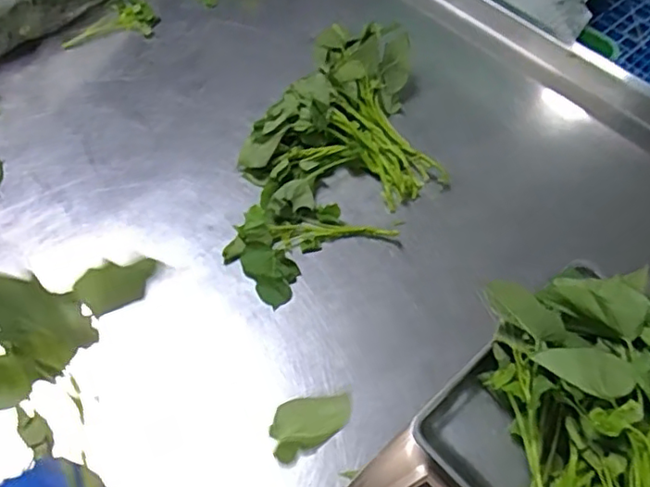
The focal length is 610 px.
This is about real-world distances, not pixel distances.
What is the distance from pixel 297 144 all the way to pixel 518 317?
36.6cm

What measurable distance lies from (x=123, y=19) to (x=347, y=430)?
0.658 m

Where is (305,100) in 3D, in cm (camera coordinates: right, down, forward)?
(-2.4, -17.3, 74.1)

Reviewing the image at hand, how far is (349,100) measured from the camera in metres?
0.768

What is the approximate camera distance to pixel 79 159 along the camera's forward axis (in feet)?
2.526

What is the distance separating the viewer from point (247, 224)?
2.301 ft

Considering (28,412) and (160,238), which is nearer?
(28,412)

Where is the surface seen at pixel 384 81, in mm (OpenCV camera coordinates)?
(76, -208, 784)

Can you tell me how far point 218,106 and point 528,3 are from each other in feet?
3.537

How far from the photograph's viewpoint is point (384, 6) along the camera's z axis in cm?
89.4

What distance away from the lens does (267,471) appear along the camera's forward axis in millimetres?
596

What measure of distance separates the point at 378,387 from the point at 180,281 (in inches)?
9.77

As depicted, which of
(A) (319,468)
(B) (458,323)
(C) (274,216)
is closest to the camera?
(A) (319,468)

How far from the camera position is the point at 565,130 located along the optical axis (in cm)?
95.7

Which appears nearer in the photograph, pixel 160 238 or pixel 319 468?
pixel 319 468

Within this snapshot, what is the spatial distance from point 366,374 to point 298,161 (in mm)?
271

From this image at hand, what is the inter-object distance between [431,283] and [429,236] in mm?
66

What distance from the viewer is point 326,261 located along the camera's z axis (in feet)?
2.334

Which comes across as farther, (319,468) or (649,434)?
(319,468)

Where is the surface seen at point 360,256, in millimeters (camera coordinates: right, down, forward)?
(41, 16, 714)

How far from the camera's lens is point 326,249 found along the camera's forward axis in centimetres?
71.7

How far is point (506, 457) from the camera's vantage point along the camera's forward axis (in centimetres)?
50.5

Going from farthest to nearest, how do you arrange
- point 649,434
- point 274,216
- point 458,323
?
point 274,216, point 458,323, point 649,434
